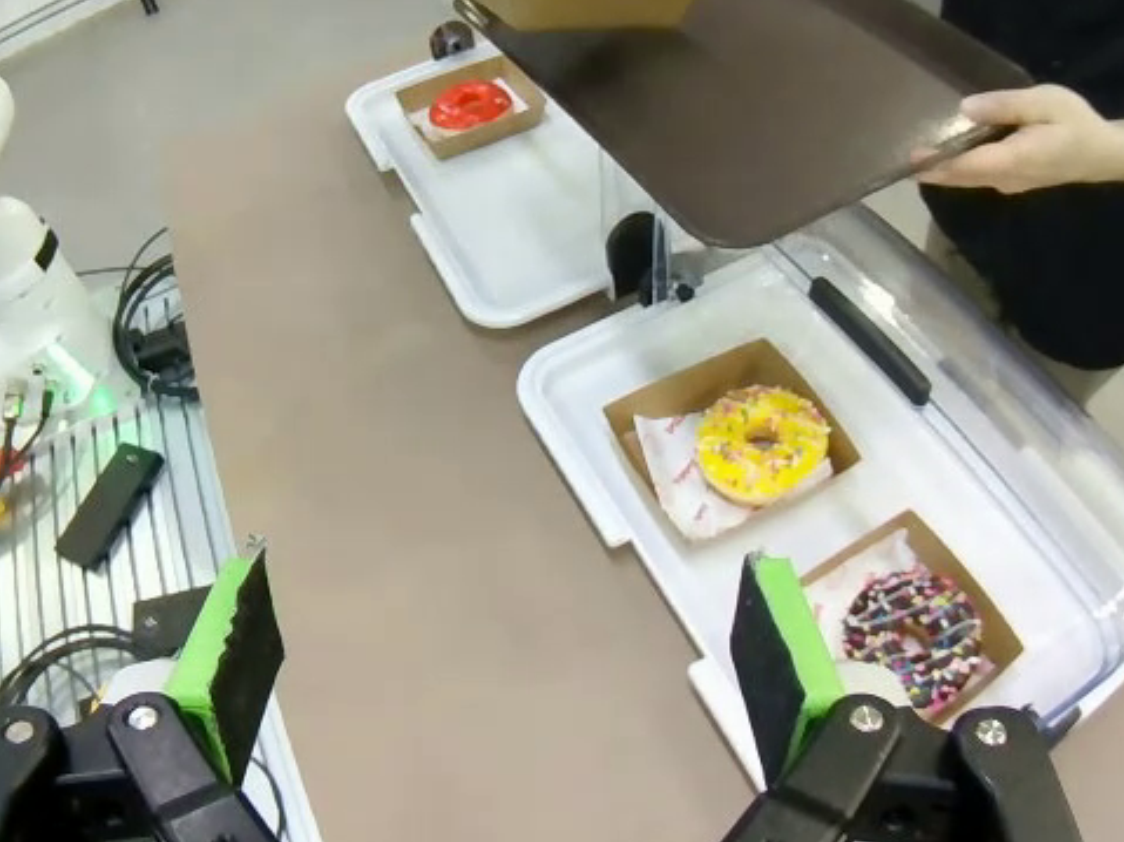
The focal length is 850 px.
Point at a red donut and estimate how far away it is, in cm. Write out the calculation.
Pixel: (472, 102)
Edges: (430, 106), (510, 106)
Size in pixels = 510 - 430 = 80 px
True size ≈ 8.8 cm
Depth = focal length * true size / size in pixels = 850 * 8.8 / 80 = 93.5 cm
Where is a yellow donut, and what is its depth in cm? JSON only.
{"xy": [766, 439], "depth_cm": 56.8}
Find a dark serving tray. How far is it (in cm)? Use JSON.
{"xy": [801, 83], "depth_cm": 50.3}
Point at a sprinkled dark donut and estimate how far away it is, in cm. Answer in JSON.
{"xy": [911, 622], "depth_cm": 44.7}
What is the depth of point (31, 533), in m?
0.86
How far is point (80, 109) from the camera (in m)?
3.25
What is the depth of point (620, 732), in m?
0.49
